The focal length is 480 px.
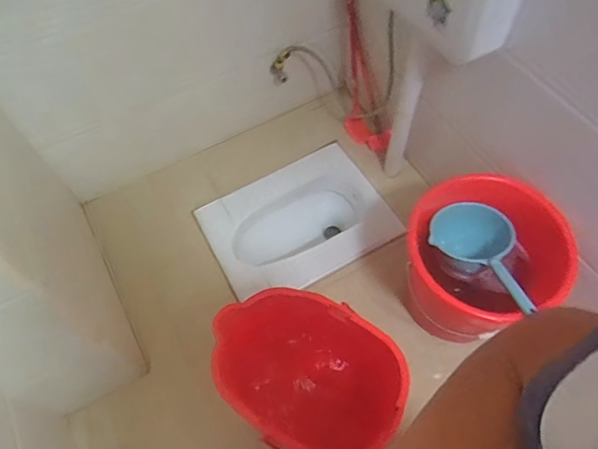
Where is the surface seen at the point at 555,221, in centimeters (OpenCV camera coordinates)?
(59.0, -0.6, 110.0)

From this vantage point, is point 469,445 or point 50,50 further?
point 50,50

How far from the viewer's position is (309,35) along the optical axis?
156.0 centimetres

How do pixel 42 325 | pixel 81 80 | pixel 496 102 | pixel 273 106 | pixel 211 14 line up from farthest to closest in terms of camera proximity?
pixel 273 106
pixel 211 14
pixel 81 80
pixel 496 102
pixel 42 325

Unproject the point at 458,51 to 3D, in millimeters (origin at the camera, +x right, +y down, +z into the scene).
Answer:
(334, -363, 998)

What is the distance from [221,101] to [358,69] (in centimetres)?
46.5

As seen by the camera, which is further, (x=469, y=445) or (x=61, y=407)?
(x=61, y=407)

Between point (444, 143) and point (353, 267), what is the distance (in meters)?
0.445

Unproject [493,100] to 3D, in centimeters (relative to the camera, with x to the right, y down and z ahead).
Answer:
(47.1, -30.0, 115.4)

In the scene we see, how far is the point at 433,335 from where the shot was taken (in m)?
1.282

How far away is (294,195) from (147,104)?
0.553 meters

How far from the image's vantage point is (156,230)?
1503mm

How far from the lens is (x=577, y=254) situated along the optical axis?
1.068 m

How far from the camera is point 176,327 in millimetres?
1351

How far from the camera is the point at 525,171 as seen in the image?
3.976ft

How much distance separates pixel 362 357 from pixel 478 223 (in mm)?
447

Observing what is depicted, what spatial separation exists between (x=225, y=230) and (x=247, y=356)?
1.805 ft

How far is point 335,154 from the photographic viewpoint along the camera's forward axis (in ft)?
5.276

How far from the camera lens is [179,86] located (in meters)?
1.499

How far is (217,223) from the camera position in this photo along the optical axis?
1.563 m

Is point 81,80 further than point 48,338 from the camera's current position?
Yes

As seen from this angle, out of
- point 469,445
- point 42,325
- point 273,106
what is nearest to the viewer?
point 469,445

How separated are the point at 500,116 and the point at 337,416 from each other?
0.841m
